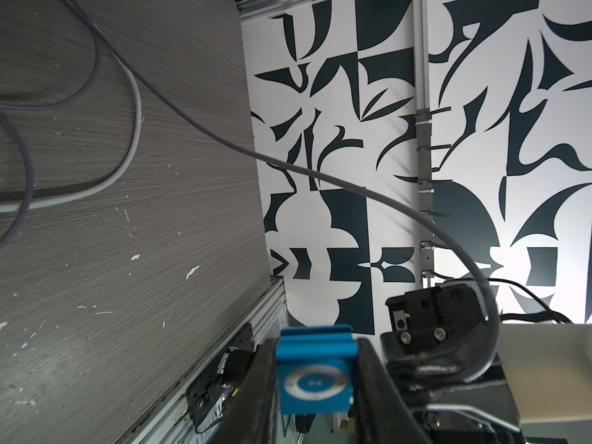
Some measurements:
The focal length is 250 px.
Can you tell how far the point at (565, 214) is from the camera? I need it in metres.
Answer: around 0.532 m
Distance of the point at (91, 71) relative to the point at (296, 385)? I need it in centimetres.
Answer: around 41.8 cm
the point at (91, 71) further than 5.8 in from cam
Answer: yep
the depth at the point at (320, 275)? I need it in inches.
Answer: around 31.0 in
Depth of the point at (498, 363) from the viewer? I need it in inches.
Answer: around 5.0 in
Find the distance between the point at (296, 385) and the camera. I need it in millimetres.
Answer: around 89 mm
